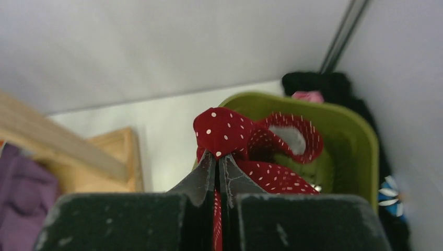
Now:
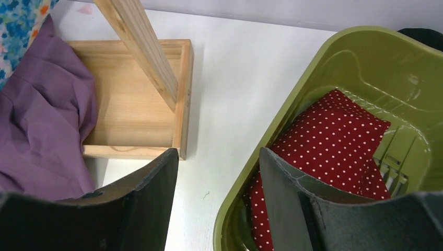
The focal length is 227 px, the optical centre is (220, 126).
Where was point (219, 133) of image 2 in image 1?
hidden
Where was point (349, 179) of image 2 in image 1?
hidden
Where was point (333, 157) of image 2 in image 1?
hidden
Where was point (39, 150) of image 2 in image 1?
out of view
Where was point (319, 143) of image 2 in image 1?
hidden
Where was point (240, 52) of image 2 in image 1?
[174, 122]
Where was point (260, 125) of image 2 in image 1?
hidden
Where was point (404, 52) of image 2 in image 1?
[272, 102]
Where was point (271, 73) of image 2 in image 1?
hidden
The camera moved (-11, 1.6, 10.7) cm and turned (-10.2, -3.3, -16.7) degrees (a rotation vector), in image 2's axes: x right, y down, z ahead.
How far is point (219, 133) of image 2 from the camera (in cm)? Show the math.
In image 1: hidden, so can't triangulate
Estimated depth ~ 44.8 cm
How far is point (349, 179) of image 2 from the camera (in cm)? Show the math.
In image 1: hidden, so can't triangulate
Estimated depth ~ 31.8 cm
